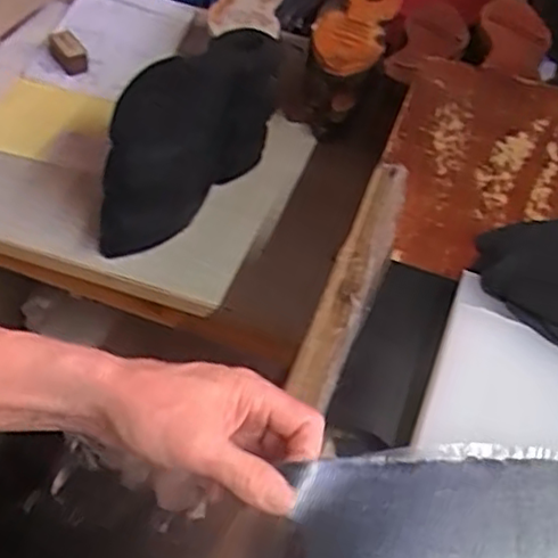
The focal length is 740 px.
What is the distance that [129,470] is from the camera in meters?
1.235

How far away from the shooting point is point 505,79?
98.5 centimetres

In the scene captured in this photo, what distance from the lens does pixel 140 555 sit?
4.349 ft

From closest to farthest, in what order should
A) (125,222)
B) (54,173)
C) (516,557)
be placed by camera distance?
(516,557) < (125,222) < (54,173)

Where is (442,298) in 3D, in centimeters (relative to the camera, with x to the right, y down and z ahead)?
(14.2, 1.7, 64.3)

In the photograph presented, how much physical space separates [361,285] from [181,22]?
0.821 m

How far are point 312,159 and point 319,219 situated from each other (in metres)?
0.134

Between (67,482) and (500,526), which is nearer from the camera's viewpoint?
(500,526)

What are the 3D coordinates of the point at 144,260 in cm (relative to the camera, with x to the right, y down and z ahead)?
(-16.7, -2.3, 91.4)

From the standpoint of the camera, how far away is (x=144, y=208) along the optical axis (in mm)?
776

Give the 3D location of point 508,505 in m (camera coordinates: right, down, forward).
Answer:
(0.136, 0.134, 0.440)

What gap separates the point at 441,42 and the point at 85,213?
61.5cm

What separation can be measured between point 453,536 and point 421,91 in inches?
23.86

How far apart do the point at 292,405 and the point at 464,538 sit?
0.417ft

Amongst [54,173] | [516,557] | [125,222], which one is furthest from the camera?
[54,173]

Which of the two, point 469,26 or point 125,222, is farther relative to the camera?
point 469,26

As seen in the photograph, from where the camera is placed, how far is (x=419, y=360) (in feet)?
1.919

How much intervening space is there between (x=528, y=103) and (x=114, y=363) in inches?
27.44

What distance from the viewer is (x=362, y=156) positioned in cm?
104.4

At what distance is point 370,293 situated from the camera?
25.38 inches

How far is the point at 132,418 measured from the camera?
0.393 metres

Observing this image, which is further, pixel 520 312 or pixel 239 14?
pixel 239 14

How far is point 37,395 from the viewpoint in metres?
0.406
